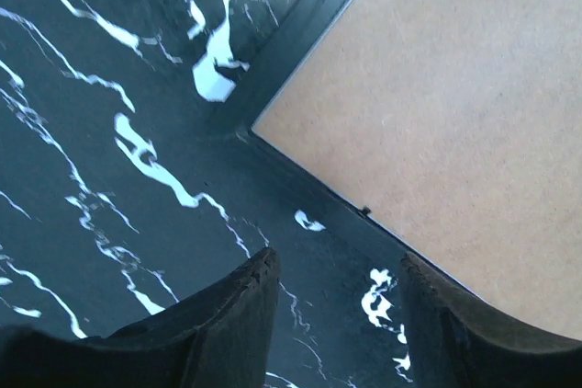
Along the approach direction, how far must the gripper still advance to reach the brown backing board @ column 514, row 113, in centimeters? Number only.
7.7
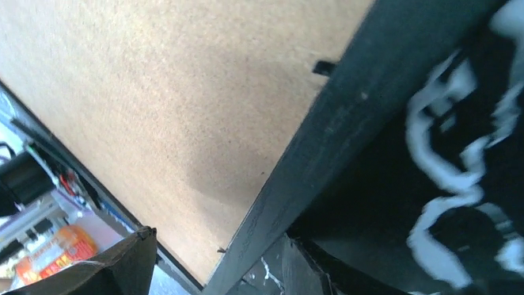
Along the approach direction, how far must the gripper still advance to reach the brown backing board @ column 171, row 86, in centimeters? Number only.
3.8
